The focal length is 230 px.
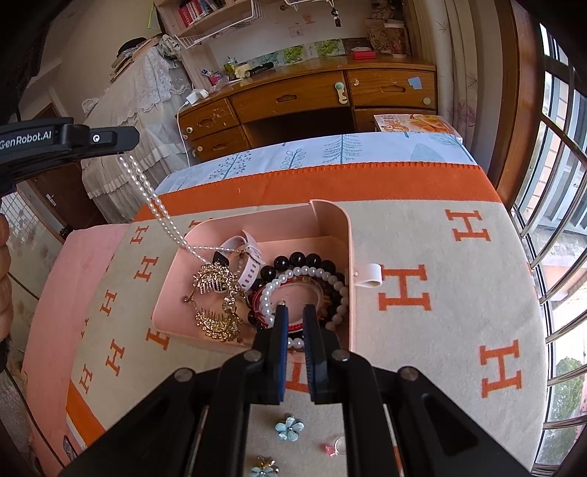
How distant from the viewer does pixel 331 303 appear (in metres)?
0.169

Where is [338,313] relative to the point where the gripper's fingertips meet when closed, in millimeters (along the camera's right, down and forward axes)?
(32, 8, 31)

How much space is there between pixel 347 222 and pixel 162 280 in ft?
0.825

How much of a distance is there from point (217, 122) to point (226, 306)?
1.013 meters

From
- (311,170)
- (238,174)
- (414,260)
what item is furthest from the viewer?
(238,174)

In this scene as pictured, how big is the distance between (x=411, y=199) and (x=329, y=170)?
0.403 ft

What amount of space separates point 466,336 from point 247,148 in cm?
110.7

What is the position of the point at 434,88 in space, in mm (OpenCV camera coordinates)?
(504, -591, 523)

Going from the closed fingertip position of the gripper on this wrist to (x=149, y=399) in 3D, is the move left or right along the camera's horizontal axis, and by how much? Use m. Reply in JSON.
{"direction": "left", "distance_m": 0.043}

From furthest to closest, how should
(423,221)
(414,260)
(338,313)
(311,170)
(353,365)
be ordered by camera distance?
(311,170) > (423,221) > (414,260) > (338,313) > (353,365)

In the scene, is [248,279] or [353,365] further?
[248,279]

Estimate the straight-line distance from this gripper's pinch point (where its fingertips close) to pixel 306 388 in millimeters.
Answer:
72

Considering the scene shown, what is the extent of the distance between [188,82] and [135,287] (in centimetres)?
128.9

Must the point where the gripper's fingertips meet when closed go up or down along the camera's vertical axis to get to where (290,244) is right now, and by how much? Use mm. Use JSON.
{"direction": "up", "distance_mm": 45}

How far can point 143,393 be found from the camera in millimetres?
174

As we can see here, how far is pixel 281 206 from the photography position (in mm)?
282

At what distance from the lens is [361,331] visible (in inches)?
6.54

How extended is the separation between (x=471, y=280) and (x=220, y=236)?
0.266 meters

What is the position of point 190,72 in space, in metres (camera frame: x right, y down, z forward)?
(-0.592, -1.030, 0.869)

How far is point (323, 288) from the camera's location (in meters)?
0.180

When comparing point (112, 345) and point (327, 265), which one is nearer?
point (327, 265)

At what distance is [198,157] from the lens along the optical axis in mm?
1101

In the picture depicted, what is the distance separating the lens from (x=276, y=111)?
0.801 m

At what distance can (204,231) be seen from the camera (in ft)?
0.785

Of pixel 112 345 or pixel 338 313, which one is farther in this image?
pixel 112 345

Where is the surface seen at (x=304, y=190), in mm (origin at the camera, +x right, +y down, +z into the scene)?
(13, -81, 286)

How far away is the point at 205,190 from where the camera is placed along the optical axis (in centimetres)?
36.9
